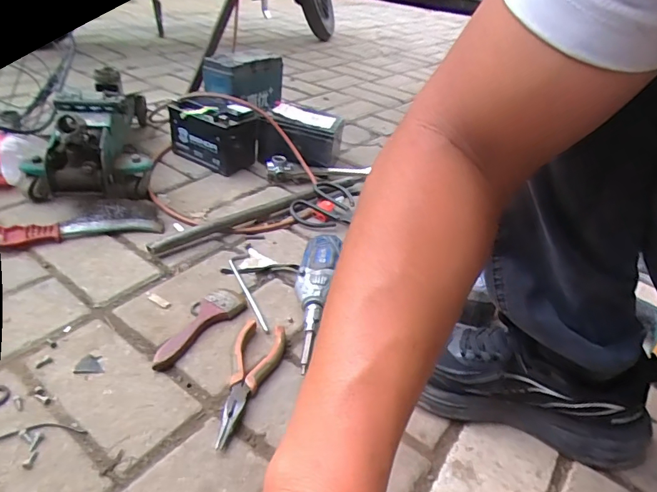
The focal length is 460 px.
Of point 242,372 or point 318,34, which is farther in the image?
point 318,34

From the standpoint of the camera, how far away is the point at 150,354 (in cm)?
50.1

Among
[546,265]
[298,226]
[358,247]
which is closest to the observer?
[358,247]

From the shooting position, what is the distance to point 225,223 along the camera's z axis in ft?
2.262

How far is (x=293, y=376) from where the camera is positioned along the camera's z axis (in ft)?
1.633

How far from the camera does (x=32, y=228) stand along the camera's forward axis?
0.628 meters

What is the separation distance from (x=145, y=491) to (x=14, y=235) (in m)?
0.418

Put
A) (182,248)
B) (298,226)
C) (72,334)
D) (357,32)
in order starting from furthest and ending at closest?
(357,32) > (298,226) > (182,248) > (72,334)

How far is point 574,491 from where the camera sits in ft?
1.395

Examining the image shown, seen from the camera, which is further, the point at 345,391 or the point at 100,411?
the point at 100,411

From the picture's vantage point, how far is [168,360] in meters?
0.485

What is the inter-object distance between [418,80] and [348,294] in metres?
1.440

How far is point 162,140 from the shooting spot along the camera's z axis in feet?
2.988

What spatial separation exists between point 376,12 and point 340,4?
0.904ft

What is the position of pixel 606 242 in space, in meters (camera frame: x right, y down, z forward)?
(0.208, -0.003, 0.344)

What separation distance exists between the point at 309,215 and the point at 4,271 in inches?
16.56

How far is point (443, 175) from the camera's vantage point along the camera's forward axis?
250 millimetres

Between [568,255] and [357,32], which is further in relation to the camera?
[357,32]

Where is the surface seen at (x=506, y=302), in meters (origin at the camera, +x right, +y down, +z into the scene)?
(0.153, 0.048, 0.393)

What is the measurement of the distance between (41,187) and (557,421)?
0.745 metres

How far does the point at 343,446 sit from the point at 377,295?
0.242 ft

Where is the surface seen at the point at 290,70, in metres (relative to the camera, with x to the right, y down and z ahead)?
(-0.116, -0.530, 1.387)

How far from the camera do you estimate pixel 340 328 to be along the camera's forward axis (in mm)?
237
